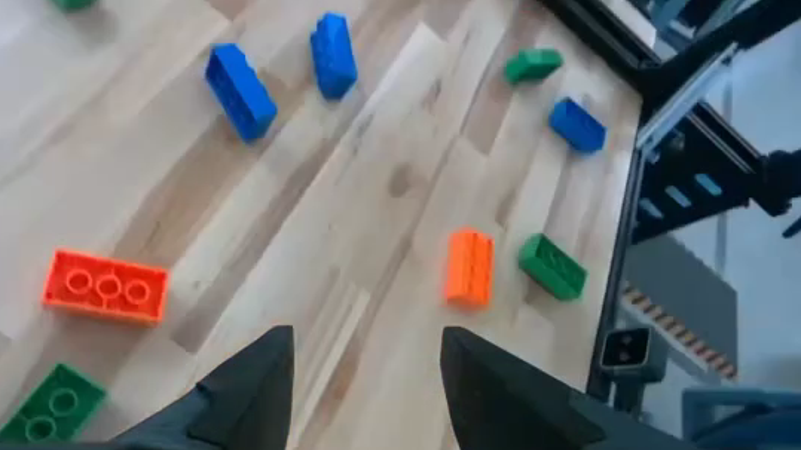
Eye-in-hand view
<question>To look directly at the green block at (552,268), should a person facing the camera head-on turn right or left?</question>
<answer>left</answer>
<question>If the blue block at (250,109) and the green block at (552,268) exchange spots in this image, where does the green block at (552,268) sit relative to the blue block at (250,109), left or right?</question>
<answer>left</answer>
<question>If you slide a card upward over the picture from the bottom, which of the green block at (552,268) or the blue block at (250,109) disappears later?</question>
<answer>the blue block</answer>
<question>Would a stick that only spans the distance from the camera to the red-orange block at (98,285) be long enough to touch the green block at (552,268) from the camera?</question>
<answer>no</answer>
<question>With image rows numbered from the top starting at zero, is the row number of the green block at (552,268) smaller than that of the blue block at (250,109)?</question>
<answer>no</answer>
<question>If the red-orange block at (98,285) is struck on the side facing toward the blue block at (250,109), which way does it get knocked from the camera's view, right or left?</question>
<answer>left</answer>
